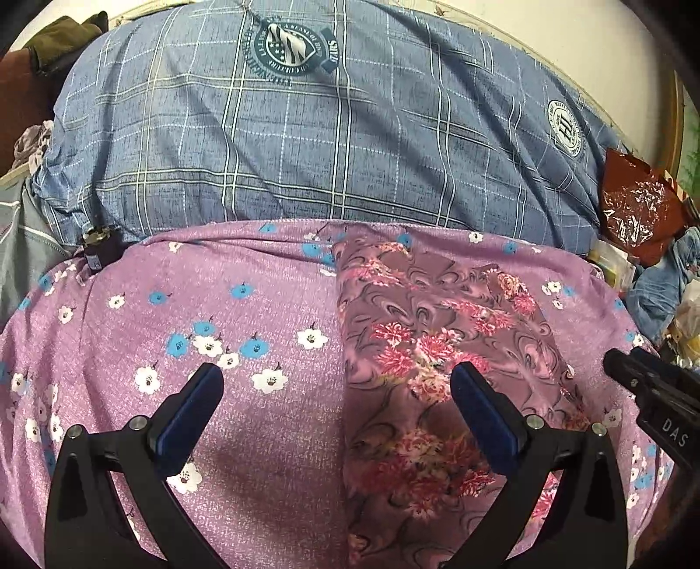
Q: Could you estimate how far the purple floral cloth at [219, 307] is from the camera?
A: Approx. 9.2 inches
Q: Which is farther out, the blue plaid pillow at [306, 131] or the small rose-print garment at [438, 350]?
A: The blue plaid pillow
Q: Please tell me the depth of the point at [200, 143] as seen from the camera.
A: Approx. 11.3 inches
Q: What is the distance between the camera and the point at [379, 369]?
A: Approx. 6.0 inches
Q: Seen from the camera, which is farther off, the point at [558, 263] or the point at [359, 57]?
A: The point at [558, 263]
